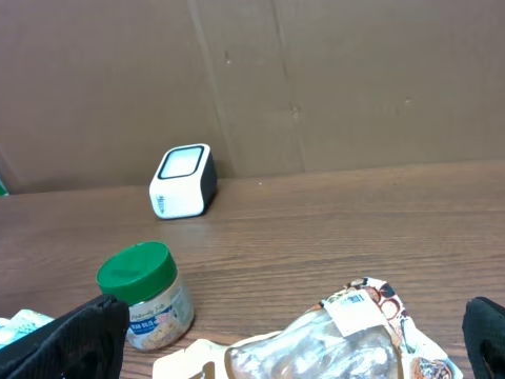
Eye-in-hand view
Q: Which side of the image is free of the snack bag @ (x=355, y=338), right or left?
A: Left
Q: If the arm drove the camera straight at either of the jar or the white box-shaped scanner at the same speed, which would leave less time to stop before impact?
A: The jar
